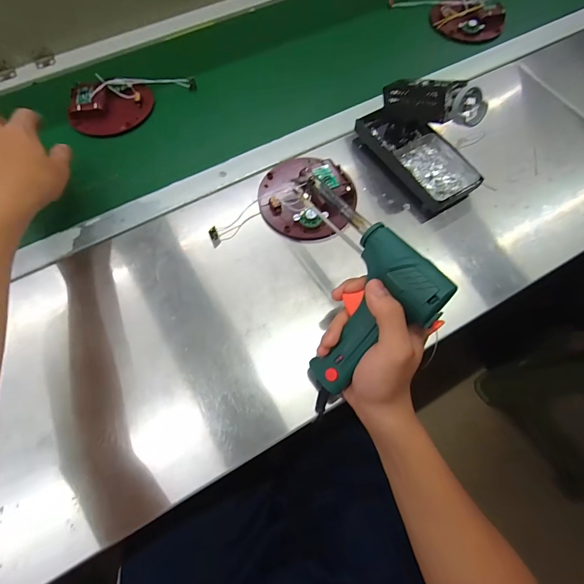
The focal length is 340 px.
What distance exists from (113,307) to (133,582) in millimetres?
326

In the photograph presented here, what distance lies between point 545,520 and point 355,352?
1221 millimetres

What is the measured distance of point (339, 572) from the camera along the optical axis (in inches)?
14.82

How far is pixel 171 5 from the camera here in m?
0.943

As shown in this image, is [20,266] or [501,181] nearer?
[20,266]

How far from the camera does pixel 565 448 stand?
909 millimetres

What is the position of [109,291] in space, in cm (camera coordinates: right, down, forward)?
(-25.1, -0.1, 46.6)

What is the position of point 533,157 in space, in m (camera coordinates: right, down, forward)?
(0.327, -0.183, 0.461)

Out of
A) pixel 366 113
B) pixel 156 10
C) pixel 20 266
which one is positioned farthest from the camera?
pixel 156 10

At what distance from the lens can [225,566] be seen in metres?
0.373

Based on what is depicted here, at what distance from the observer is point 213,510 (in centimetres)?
43.0

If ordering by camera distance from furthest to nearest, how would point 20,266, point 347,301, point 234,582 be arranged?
1. point 20,266
2. point 234,582
3. point 347,301

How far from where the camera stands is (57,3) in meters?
0.804

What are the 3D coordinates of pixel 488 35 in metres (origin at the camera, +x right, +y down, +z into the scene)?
(0.341, -0.446, 0.590)

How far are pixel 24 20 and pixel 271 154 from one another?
79.8 centimetres

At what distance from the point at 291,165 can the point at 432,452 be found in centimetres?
36.7

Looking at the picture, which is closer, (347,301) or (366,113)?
(347,301)

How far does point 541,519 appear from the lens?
104.5cm

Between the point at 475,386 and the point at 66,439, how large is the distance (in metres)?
1.127

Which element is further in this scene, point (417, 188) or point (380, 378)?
point (417, 188)

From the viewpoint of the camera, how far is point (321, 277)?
0.495 metres

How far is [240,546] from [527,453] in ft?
3.339

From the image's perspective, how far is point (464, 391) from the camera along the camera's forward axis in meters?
1.147
